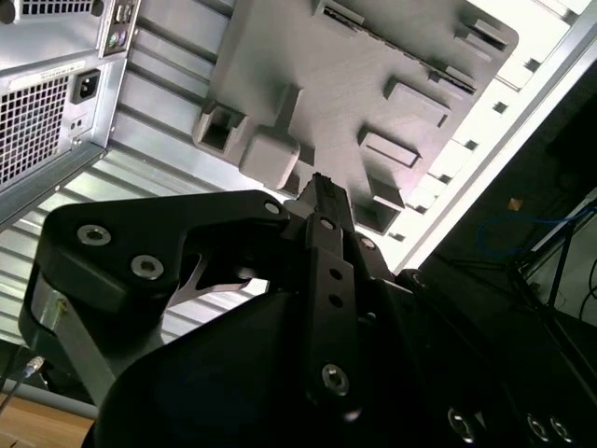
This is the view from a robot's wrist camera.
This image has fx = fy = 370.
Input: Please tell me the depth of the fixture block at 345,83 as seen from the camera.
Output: 318 millimeters.
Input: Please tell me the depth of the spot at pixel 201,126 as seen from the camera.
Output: 305 millimeters.
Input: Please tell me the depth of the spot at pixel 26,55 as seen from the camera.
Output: 195 millimeters.
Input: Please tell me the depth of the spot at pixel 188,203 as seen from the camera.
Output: 102 millimeters.
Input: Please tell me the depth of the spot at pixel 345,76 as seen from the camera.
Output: 314 millimeters.
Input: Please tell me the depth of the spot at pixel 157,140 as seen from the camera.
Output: 361 millimeters.
